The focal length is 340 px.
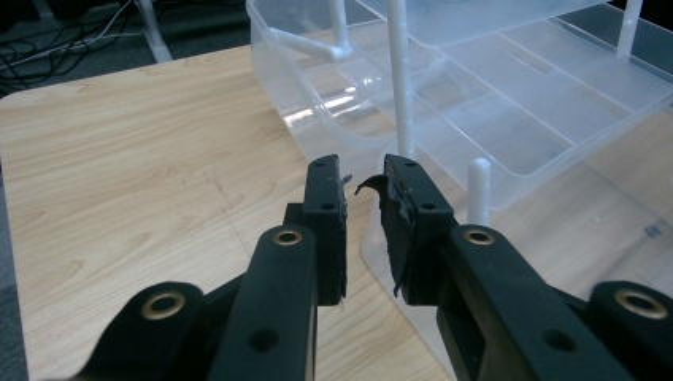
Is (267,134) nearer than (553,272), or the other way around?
(553,272)

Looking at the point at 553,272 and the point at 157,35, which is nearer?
the point at 553,272

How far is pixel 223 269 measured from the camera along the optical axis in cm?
27.3

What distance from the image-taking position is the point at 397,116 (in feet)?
0.64

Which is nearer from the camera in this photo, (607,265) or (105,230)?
(105,230)

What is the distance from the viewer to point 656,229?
1.147 feet

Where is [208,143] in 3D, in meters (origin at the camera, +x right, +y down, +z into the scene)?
(-0.131, -0.048, 0.356)

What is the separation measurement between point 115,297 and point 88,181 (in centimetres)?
12.4

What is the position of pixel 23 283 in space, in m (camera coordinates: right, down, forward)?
(-0.228, 0.069, 0.250)

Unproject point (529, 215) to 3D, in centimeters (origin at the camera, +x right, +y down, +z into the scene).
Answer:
(19.5, 2.6, 34.3)

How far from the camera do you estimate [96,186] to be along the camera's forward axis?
30.9 cm

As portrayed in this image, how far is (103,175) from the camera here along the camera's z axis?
1.040ft

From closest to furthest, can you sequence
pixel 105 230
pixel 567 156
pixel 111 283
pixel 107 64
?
pixel 567 156 < pixel 111 283 < pixel 105 230 < pixel 107 64

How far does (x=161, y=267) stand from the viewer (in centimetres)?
26.8

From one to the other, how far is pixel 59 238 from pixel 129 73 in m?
0.23

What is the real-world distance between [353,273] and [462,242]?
0.22 meters

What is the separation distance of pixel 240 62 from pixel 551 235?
417 mm

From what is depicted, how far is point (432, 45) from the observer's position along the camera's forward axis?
0.572 ft

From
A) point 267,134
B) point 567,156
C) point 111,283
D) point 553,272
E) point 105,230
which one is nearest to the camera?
point 567,156

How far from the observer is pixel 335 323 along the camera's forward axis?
25.5cm

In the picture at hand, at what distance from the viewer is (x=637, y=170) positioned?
1.338 ft

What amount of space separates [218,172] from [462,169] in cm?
23.6

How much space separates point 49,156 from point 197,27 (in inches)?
66.39
